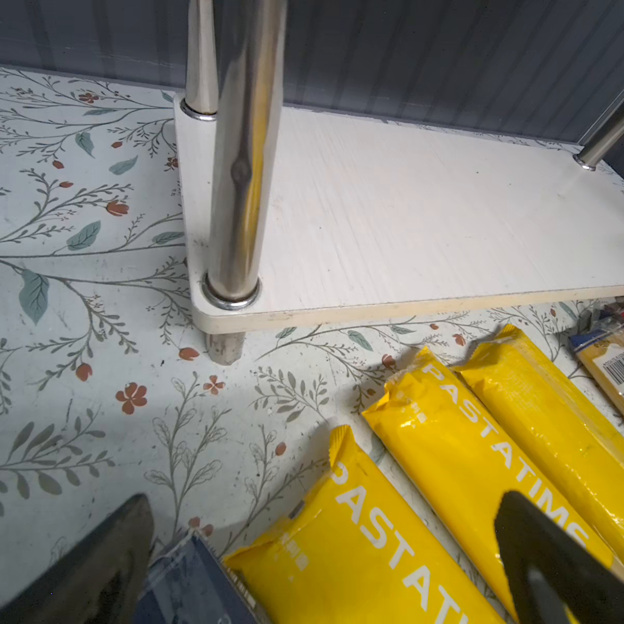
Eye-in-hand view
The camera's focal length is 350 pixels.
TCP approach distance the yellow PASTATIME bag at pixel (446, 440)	95 millimetres
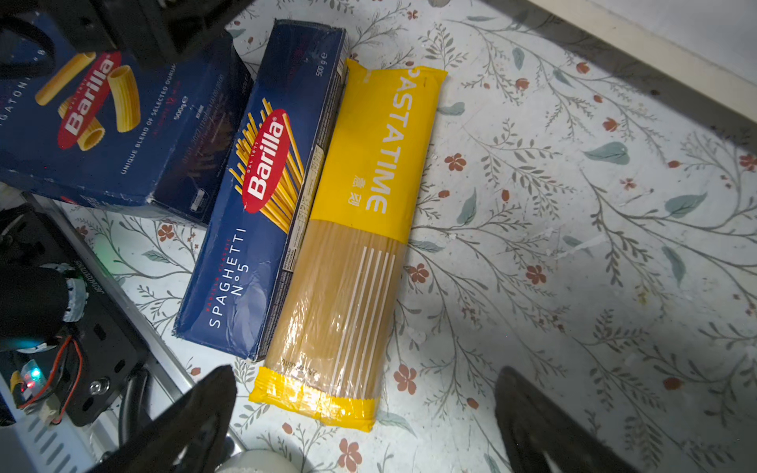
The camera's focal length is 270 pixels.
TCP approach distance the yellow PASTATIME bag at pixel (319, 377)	58 millimetres
